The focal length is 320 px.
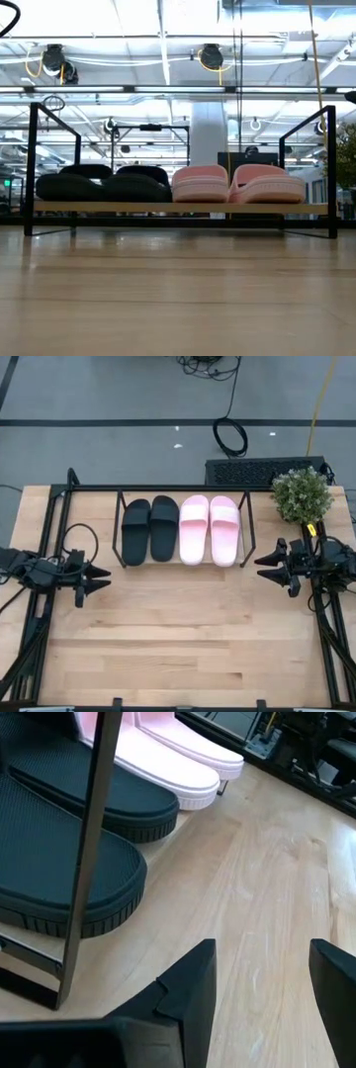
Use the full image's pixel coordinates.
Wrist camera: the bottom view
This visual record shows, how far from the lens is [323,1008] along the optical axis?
87 millimetres

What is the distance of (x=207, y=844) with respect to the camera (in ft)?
1.249

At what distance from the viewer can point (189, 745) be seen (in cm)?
38.5

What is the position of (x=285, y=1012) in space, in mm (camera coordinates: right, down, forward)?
(82, 94, 235)

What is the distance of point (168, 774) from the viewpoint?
1.012 feet

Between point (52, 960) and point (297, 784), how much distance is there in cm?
62.0

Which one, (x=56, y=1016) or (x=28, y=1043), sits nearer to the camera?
(x=28, y=1043)

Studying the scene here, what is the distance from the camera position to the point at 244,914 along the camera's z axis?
307 millimetres

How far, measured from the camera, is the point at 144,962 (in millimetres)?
236

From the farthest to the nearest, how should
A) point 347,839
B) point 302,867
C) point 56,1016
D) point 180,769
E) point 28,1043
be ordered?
point 347,839 → point 302,867 → point 180,769 → point 56,1016 → point 28,1043

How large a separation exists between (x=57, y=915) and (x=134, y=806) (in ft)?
0.341

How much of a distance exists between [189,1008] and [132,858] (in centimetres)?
14.8

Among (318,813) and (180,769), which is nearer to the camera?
(180,769)

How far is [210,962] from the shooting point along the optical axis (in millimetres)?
86

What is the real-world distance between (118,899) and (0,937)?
59 millimetres

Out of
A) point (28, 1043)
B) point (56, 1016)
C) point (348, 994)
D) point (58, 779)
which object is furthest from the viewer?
point (58, 779)

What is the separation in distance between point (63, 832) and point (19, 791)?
4.5 centimetres

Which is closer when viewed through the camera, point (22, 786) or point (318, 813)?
point (22, 786)

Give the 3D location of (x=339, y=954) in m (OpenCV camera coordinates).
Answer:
(0.045, 0.018, 0.083)

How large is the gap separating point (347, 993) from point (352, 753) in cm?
91.9

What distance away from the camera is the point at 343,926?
0.343 metres

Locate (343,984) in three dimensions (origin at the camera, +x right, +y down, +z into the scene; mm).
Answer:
(41, 24, 74)

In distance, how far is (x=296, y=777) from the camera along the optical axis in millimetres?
646
